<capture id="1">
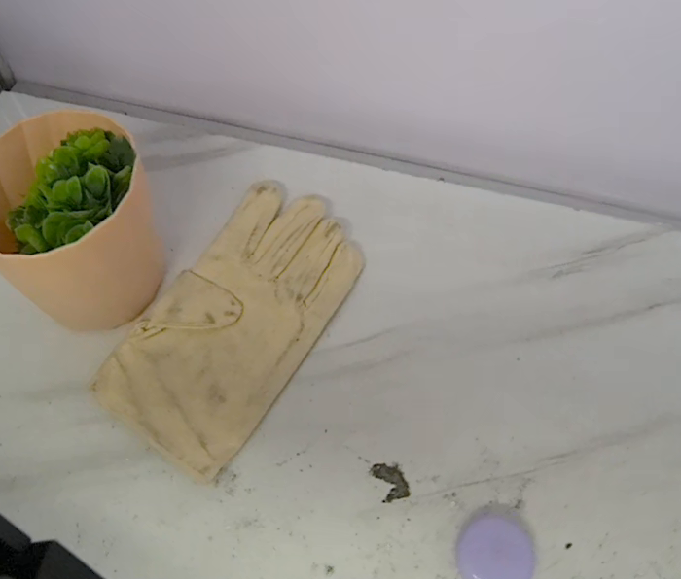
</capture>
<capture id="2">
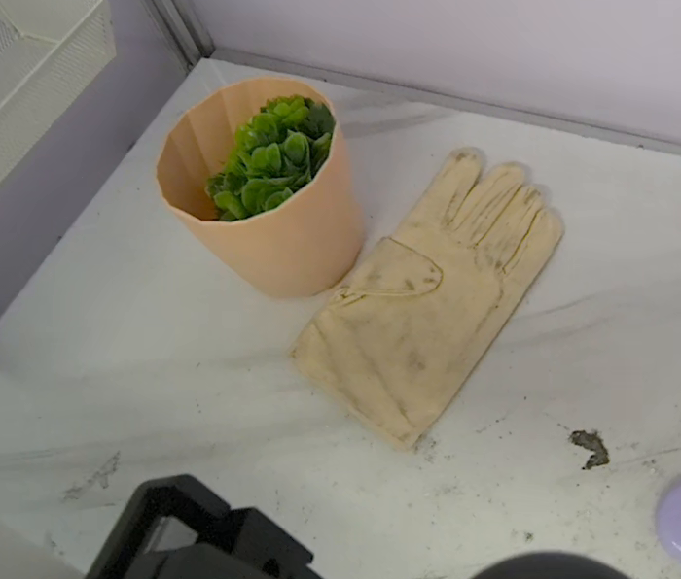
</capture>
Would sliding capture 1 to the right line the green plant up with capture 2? yes
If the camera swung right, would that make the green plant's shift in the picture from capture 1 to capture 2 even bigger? no
